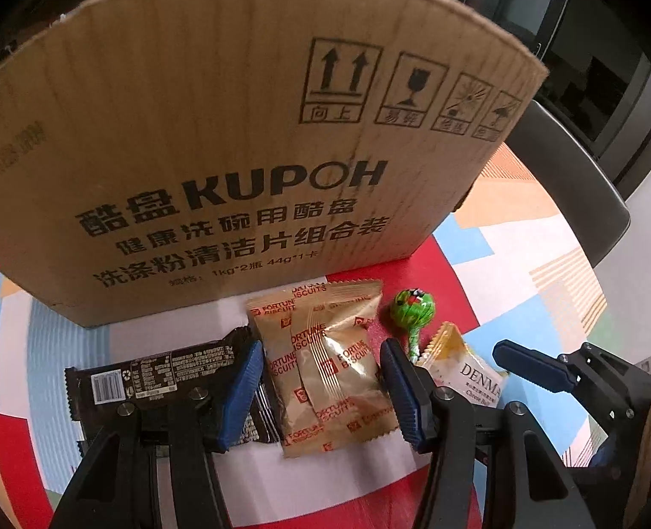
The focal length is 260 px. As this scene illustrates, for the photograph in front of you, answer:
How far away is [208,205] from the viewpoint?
2.86 inches

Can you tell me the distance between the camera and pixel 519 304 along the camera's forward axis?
175 mm

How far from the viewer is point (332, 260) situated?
0.450 ft

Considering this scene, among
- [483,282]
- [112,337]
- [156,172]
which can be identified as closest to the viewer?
[156,172]

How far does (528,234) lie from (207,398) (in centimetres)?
31.7

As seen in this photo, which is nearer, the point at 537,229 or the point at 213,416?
the point at 213,416

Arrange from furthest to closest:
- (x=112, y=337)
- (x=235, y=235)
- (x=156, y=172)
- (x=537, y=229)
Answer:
(x=537, y=229) > (x=112, y=337) > (x=235, y=235) > (x=156, y=172)

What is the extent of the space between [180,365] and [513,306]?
234 mm

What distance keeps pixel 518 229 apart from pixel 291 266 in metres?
0.250

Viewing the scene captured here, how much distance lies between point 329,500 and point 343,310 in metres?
0.101

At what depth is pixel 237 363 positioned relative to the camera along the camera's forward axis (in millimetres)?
94

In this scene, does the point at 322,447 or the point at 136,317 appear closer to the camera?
the point at 322,447

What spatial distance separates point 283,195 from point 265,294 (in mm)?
75

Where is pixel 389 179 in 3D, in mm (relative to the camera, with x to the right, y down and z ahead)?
(23, -31, 89)

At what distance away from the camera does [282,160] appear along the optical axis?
2.66 inches

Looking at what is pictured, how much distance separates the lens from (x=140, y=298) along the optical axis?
10.4 cm

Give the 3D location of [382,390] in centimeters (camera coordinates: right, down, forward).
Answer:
(2.5, 5.5, 10.3)

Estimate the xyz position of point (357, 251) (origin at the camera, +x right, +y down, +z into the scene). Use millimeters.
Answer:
(17, -7, 136)

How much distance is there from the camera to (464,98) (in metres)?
0.060

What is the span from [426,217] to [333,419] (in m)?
0.106

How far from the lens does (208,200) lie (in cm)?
7.1

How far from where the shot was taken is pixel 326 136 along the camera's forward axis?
64 mm

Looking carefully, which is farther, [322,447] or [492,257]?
[492,257]
